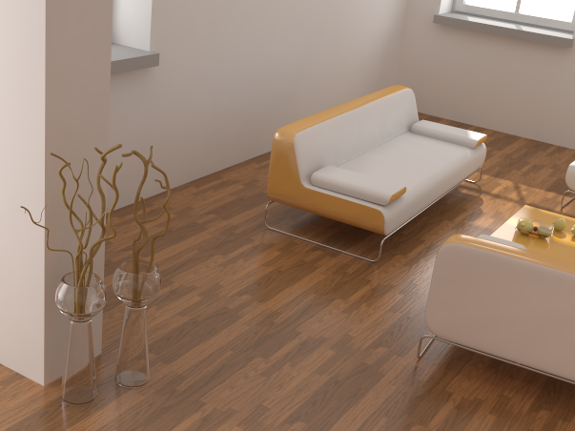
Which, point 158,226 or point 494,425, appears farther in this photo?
point 158,226

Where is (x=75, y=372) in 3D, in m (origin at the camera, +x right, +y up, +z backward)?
(-0.85, -0.63, -3.39)

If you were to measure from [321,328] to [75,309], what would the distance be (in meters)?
1.44

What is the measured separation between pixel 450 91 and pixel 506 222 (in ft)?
10.6

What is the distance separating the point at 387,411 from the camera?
3654 mm

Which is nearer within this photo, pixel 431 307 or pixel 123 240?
pixel 431 307

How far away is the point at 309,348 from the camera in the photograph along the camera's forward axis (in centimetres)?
407

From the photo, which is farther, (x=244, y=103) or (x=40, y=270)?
(x=244, y=103)

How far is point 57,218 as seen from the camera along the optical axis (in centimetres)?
332

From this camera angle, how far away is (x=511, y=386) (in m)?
3.96

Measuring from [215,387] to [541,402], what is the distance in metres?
1.48

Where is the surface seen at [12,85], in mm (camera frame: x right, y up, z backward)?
(-1032, 489, -3150)

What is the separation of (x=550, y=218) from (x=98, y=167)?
3.41 meters

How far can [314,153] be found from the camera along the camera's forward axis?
533 centimetres

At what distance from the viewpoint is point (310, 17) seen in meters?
6.90

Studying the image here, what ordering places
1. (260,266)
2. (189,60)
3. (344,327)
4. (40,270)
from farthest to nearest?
(189,60) → (260,266) → (344,327) → (40,270)

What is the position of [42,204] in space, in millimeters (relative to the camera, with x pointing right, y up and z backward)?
(-946, 42, -3239)

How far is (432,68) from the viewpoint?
337 inches

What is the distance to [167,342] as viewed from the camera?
13.0ft

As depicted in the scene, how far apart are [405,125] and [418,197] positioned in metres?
1.32

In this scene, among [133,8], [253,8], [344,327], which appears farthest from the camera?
[253,8]

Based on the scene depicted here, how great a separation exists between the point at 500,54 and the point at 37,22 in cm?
600

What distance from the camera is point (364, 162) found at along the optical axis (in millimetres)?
5715
